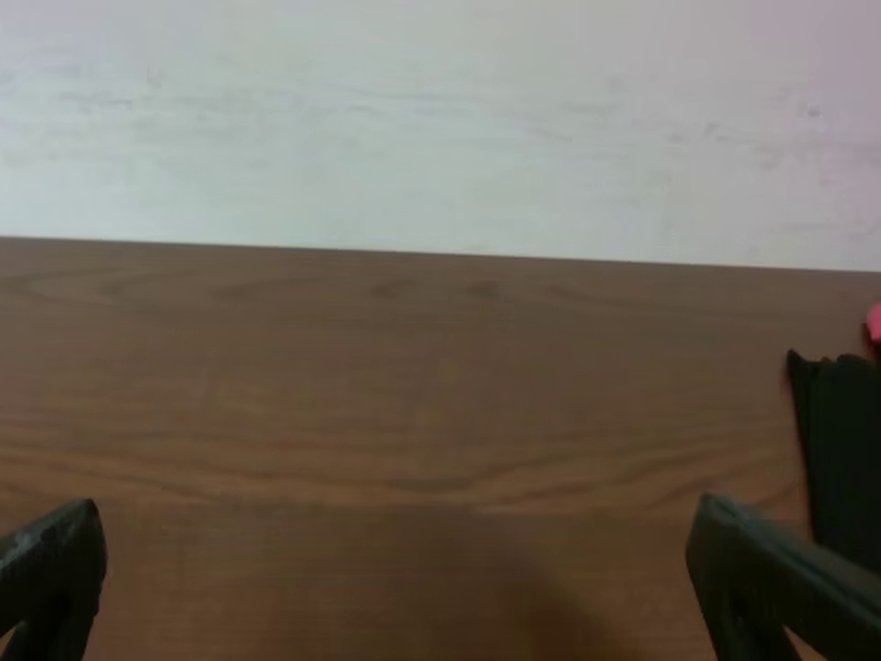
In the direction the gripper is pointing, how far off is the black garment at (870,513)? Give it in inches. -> 6.9 in
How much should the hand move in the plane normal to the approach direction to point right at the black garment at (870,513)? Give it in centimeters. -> 25.6 cm right, 15.0 cm down
